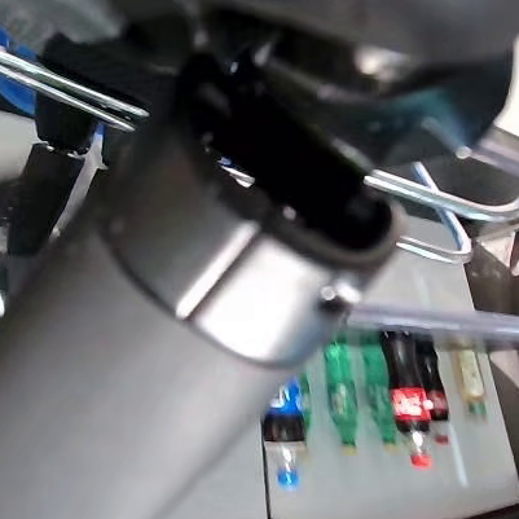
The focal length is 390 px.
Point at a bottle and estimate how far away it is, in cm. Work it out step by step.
Pixel: (410, 409)
Edge pixels: (392, 403), (425, 396)
Size in the image = √((425 − 392)² + (403 − 396)²) = 34 px
Actual size ≈ 5.4 cm
Distance from the camera = focal length × actual size ÷ size in the image = 390 × 5.4 ÷ 34 = 61.9 cm
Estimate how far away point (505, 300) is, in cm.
120.4
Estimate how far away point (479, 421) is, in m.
0.997
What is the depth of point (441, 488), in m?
0.871
